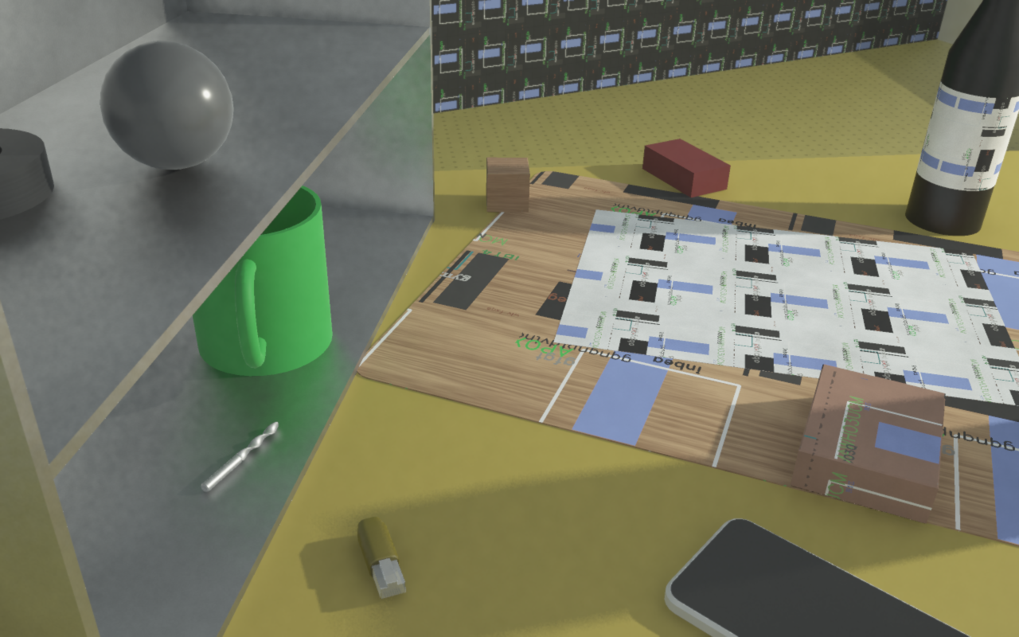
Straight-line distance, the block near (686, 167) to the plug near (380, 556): 49.7 cm.
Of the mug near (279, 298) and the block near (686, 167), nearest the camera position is the mug.
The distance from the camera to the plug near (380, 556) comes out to 43.6 cm.
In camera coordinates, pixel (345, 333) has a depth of 61.1 cm.
